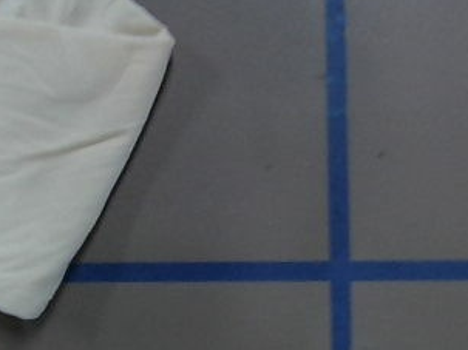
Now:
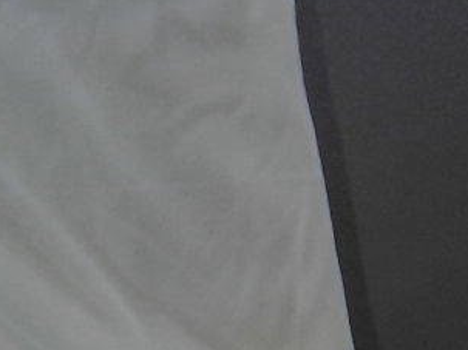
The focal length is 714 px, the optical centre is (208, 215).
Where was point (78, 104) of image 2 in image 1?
out of view
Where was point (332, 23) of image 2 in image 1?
out of view
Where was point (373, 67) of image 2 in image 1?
out of view
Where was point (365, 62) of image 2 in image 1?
out of view
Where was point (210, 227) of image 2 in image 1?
out of view
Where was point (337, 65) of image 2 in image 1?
out of view
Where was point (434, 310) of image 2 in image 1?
out of view
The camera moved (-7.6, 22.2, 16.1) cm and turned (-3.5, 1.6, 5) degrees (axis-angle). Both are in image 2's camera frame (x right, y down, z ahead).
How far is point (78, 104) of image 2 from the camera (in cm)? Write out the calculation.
Same point in image 1: out of view, so can't triangulate
Estimated depth ≈ 19.5 cm
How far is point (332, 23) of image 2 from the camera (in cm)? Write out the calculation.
Same point in image 1: out of view, so can't triangulate
Estimated depth ≈ 18.8 cm
